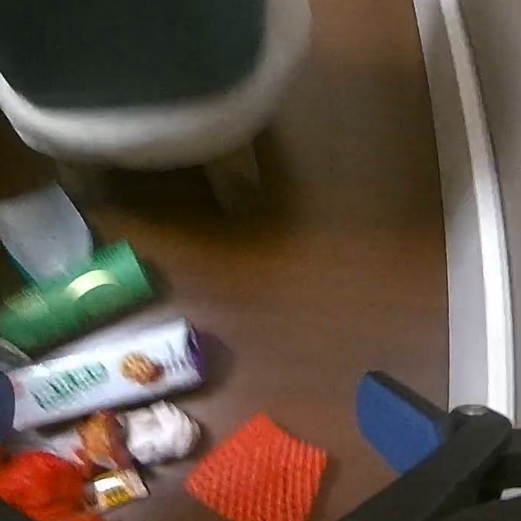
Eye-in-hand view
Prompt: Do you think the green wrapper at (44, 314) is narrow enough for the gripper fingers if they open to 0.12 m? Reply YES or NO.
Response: YES.

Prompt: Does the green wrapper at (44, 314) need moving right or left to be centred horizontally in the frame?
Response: Right.

